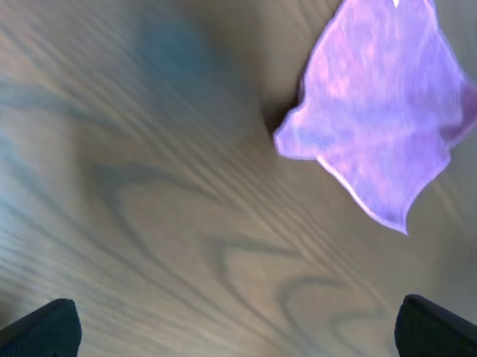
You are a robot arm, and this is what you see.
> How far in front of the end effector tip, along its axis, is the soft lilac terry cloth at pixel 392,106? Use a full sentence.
The axial distance from the jaws to the soft lilac terry cloth at pixel 392,106 is 33.4 centimeters.
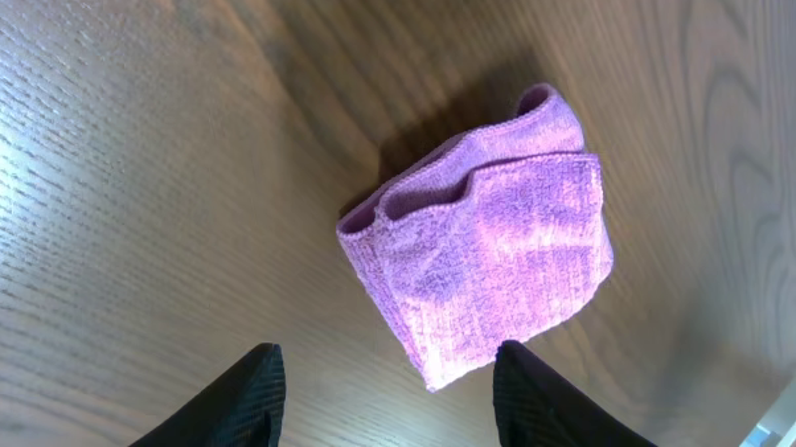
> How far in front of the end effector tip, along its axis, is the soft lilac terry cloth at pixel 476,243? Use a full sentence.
The axial distance from the jaws to the soft lilac terry cloth at pixel 476,243 is 12.2 centimeters.
